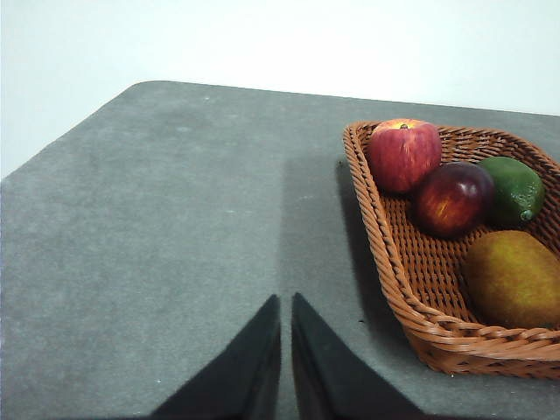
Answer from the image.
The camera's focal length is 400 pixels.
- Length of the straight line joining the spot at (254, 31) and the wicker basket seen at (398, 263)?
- A string stretched from the spot at (254, 31) to the wicker basket seen at (398, 263) would measure 54.6 cm.
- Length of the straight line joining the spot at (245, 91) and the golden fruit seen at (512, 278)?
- A string stretched from the spot at (245, 91) to the golden fruit seen at (512, 278) would measure 56.1 cm.
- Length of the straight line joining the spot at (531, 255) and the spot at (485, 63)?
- A string stretched from the spot at (531, 255) to the spot at (485, 63) would measure 53.5 cm.
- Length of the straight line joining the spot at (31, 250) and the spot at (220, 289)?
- A string stretched from the spot at (31, 250) to the spot at (220, 289) would measure 15.0 cm.
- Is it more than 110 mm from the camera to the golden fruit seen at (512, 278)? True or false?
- True.
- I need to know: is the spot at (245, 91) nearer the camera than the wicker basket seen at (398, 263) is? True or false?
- False.
